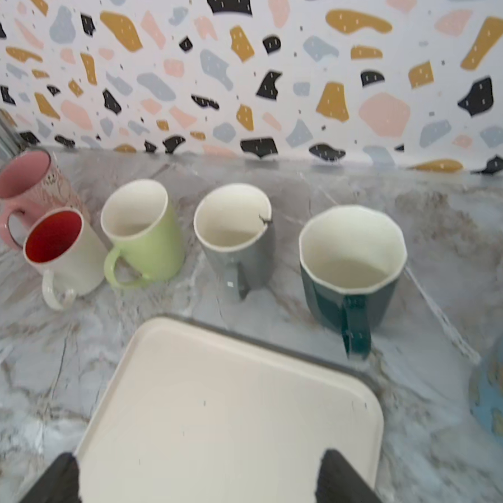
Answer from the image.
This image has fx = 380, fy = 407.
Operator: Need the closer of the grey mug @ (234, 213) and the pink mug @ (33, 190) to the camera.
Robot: Looks like the grey mug.
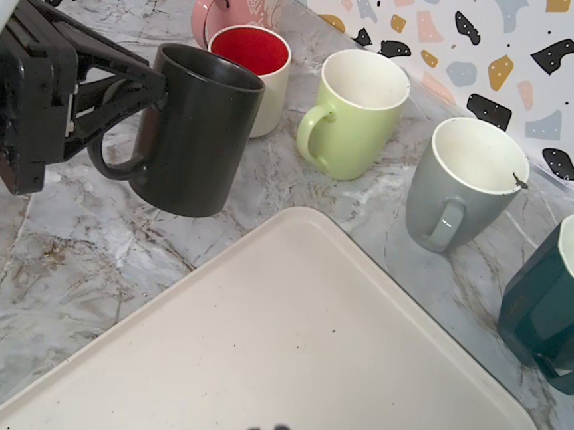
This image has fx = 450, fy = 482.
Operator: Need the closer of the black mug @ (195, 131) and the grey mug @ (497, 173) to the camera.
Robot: Looks like the black mug.
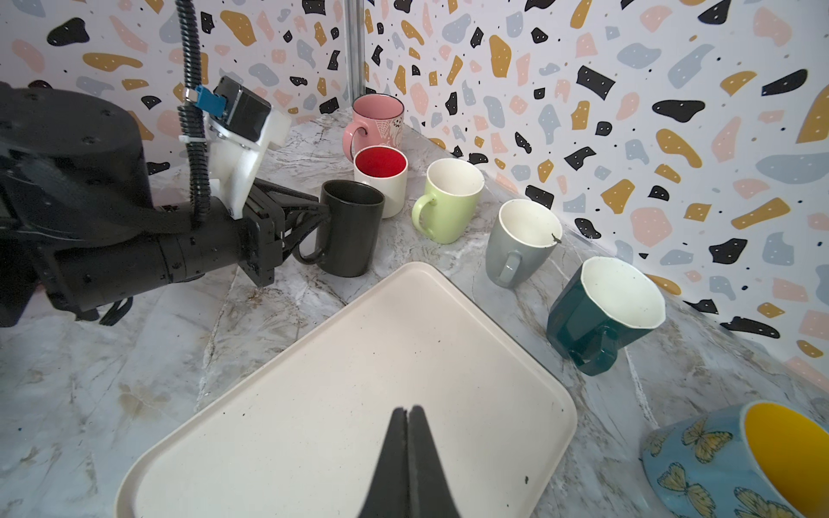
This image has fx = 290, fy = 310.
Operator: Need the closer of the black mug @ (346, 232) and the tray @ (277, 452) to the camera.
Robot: Looks like the tray.
